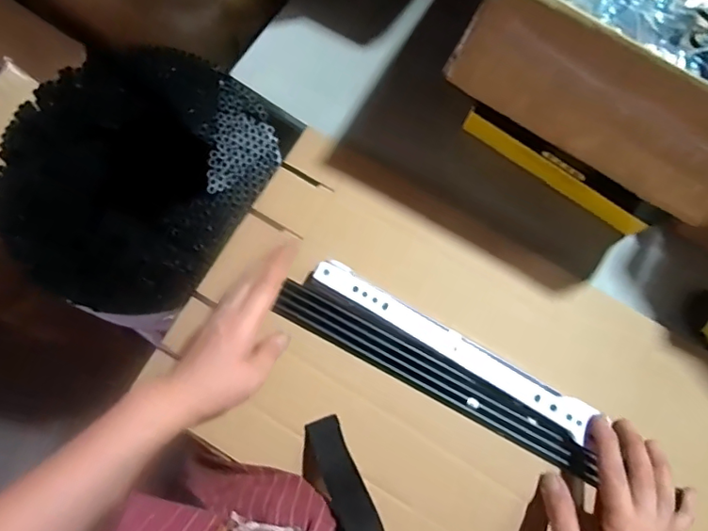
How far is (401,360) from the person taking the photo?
520 mm

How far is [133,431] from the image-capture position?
412mm

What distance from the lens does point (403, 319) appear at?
504 mm

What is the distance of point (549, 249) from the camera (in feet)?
1.792

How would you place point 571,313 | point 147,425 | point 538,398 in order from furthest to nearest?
point 571,313, point 538,398, point 147,425

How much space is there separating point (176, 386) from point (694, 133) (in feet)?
1.375

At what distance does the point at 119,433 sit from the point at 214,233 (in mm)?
217

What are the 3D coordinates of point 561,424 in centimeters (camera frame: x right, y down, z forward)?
(18.7, 14.3, 49.3)

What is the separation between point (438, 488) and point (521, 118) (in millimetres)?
359

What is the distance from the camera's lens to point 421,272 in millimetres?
558

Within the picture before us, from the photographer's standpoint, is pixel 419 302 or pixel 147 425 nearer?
pixel 147 425

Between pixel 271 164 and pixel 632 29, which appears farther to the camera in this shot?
pixel 271 164

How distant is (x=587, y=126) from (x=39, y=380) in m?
1.376

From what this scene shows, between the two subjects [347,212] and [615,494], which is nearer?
[615,494]

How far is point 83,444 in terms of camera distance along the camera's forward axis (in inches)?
16.06

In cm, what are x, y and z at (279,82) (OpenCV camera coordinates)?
(-8.3, -20.2, 58.4)

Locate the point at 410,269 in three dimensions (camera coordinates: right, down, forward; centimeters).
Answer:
(5.9, 0.4, 55.9)

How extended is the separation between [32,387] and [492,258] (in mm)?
1256

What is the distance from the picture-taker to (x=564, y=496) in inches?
18.75

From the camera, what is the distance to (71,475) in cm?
39.3

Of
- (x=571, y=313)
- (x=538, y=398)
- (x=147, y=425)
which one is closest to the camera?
(x=147, y=425)

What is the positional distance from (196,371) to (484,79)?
33.0cm

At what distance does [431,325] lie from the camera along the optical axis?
19.81 inches
